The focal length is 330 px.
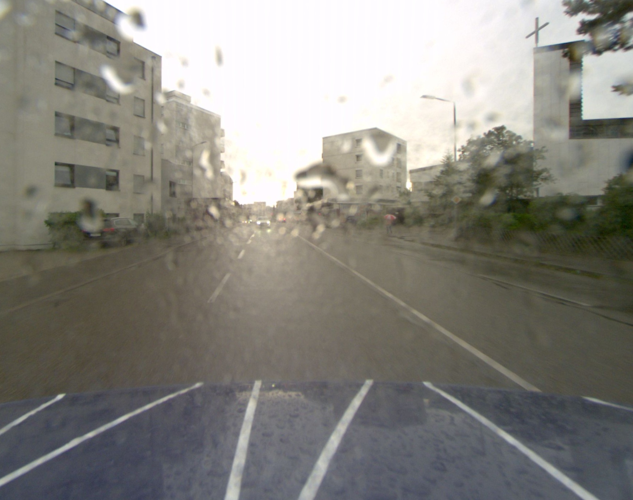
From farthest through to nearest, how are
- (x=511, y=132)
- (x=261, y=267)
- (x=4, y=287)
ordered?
(x=511, y=132) → (x=261, y=267) → (x=4, y=287)

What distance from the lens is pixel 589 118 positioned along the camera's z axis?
33504 mm

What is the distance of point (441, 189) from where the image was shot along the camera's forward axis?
41.1 metres

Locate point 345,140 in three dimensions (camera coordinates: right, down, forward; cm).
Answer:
(471, -2015, 6041)

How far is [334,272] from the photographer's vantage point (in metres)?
9.57

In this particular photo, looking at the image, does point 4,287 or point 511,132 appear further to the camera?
point 511,132

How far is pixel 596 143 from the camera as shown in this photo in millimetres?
33533

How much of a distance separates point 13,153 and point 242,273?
15646 millimetres

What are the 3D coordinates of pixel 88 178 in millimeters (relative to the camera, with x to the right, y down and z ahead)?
(-13691, -4185, 17336)

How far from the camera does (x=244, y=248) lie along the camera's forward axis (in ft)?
51.4

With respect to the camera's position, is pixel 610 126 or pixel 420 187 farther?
pixel 420 187

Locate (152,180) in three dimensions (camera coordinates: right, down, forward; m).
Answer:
(-12.45, -5.15, 22.66)

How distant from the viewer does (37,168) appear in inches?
580

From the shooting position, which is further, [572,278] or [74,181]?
[74,181]

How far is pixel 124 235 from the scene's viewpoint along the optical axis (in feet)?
49.1

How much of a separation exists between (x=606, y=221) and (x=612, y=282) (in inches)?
150

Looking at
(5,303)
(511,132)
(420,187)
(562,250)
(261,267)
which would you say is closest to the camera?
(5,303)

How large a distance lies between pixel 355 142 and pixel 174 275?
55.2 m

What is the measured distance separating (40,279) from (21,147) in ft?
38.5

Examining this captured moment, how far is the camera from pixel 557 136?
34831mm

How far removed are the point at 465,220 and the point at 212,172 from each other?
40.2 metres

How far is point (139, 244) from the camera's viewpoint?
15168mm

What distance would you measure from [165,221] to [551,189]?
35689 millimetres
